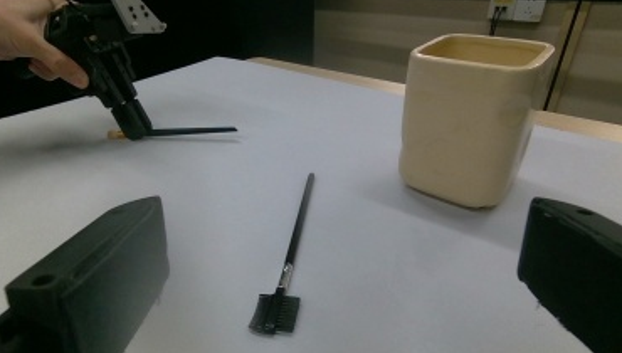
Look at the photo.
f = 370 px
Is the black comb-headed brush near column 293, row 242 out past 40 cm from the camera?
no
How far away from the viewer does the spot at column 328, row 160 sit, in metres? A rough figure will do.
Looks like 0.35 m.
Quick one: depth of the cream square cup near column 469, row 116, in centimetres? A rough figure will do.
Its depth is about 24 cm.
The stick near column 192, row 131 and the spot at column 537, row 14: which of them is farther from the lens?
I'd go with the spot at column 537, row 14.
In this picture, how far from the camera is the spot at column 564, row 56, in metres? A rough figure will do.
Looks like 1.24 m.
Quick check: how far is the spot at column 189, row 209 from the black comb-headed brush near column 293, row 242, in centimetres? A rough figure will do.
My estimate is 10 cm.
